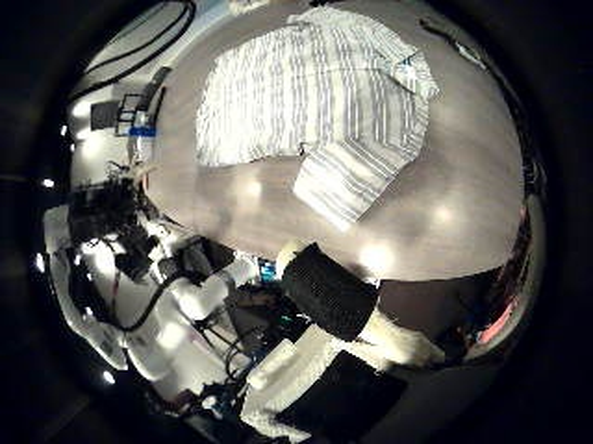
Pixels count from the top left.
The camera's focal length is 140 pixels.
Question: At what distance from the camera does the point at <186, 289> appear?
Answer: About 360 mm

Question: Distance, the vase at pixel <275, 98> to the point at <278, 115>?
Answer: No vase in view

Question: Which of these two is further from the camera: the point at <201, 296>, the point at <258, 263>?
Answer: The point at <258, 263>

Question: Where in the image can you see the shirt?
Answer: <315, 93>

